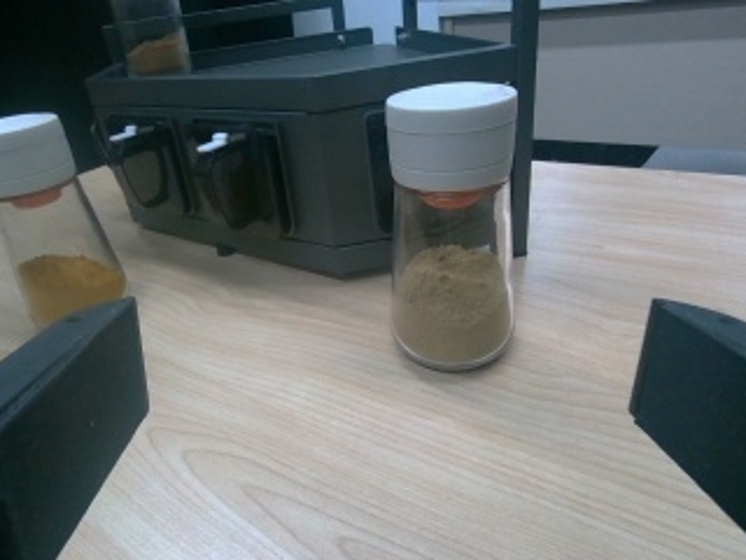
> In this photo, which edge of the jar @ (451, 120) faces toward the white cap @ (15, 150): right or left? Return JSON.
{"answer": "left"}
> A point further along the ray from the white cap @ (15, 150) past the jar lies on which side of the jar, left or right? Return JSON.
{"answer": "right"}
